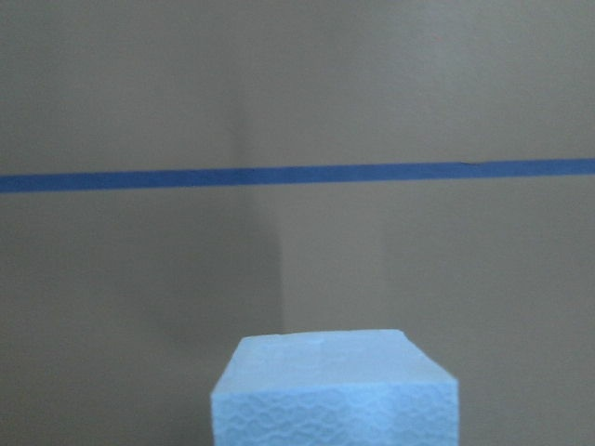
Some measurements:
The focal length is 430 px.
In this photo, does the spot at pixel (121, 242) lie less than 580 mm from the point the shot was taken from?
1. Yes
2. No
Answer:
1
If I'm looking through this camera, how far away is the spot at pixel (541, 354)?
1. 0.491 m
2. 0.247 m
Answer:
2
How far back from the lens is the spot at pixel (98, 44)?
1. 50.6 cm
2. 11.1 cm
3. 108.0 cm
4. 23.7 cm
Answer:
4
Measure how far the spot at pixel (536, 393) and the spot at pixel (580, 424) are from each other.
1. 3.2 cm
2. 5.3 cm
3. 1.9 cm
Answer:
1
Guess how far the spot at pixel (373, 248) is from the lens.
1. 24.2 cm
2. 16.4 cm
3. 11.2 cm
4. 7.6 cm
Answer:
1
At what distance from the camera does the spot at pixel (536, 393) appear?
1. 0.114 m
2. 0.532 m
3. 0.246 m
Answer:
3
